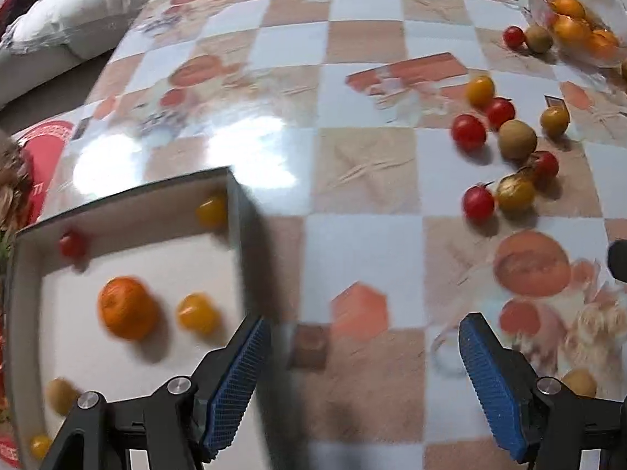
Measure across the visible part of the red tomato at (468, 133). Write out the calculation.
Real size ≈ 2.3 cm
Edge pixels: (457, 116), (478, 148)
Size in the image = √((478 − 457)² + (148 − 116)²) = 38 px
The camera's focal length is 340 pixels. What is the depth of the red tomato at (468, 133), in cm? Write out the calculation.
Depth = focal length × real size / size in the image = 340 × 2.3 / 38 = 20.6 cm
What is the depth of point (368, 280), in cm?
18.0
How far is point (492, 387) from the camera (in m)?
0.08
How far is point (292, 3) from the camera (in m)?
0.28
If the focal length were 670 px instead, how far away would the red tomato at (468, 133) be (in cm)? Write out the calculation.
Depth = focal length × real size / size in the image = 670 × 2.3 / 38 = 40.6 cm
